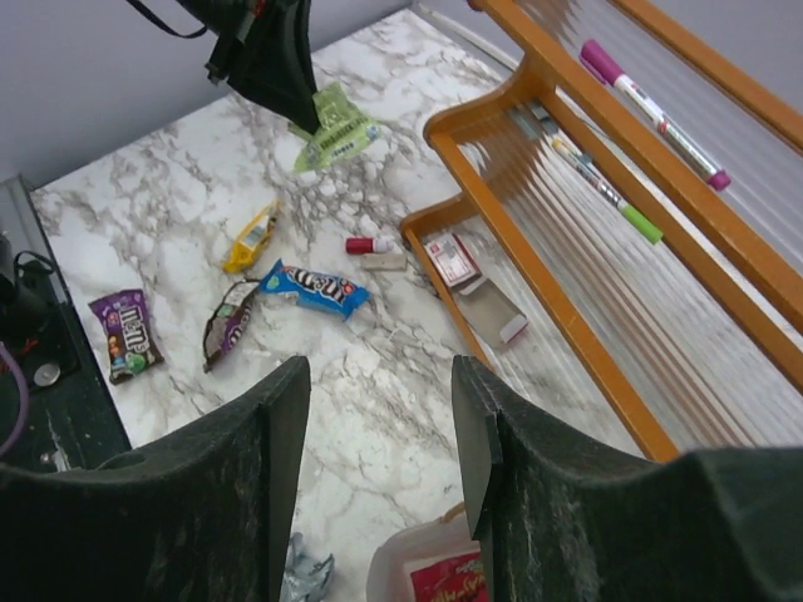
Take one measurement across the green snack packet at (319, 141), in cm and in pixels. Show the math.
True size: about 7.8 cm
Opposite edges: (293, 167), (355, 107)
Size in the image = sqrt((355 - 293)^2 + (167 - 107)^2) = 86 px
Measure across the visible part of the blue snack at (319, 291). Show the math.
True size: about 11.7 cm
Opposite edges: (266, 275), (362, 304)
Size in the image = sqrt((362 - 266)^2 + (304 - 275)^2) = 100 px
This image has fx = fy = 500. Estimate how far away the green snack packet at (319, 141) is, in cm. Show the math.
Depth = focal length * true size / size in the image = 500 * 7.8 / 86 = 45.3 cm
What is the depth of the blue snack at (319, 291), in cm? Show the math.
Depth = focal length * true size / size in the image = 500 * 11.7 / 100 = 58.5 cm
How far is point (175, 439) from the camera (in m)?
0.085
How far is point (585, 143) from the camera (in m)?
0.479
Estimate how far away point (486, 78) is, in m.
0.781
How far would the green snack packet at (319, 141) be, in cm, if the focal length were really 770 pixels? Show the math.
Depth = focal length * true size / size in the image = 770 * 7.8 / 86 = 69.8 cm
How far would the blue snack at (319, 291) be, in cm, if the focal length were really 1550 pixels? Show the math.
Depth = focal length * true size / size in the image = 1550 * 11.7 / 100 = 181.3 cm
